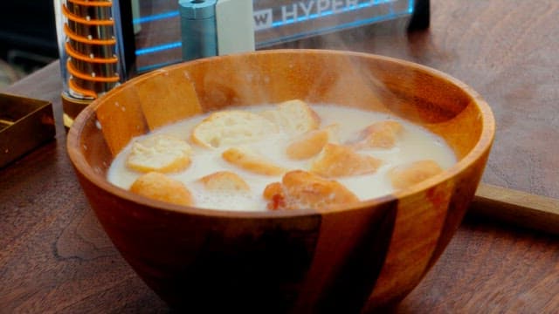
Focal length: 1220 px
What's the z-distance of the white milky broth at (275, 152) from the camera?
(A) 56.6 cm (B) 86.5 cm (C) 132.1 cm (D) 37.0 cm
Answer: (A)
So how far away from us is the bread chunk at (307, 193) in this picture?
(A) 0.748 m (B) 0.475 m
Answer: (B)
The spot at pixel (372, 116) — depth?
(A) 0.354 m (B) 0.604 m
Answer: (B)
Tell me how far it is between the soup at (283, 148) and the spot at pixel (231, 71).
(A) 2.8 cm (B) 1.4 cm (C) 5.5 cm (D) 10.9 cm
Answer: (C)
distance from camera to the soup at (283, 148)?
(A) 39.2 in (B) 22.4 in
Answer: (B)
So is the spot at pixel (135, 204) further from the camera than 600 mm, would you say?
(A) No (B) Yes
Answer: (A)
